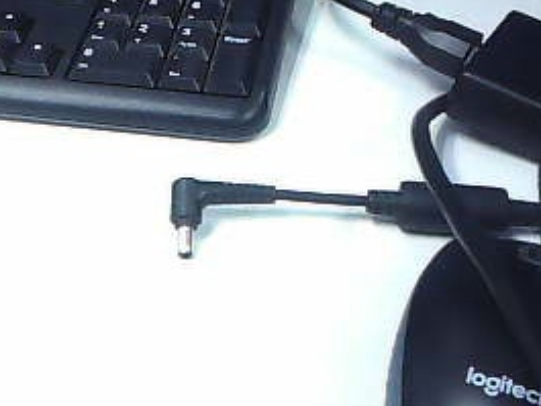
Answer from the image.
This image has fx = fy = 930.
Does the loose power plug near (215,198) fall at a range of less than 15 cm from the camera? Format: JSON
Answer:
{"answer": false}
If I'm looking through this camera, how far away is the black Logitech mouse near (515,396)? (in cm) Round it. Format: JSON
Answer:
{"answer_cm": 24}
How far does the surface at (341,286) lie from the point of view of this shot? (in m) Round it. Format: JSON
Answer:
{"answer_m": 0.32}
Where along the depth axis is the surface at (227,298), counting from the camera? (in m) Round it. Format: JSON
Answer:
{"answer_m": 0.31}
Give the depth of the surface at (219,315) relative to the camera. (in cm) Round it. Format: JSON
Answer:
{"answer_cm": 31}
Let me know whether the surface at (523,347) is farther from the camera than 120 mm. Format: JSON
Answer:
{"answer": true}
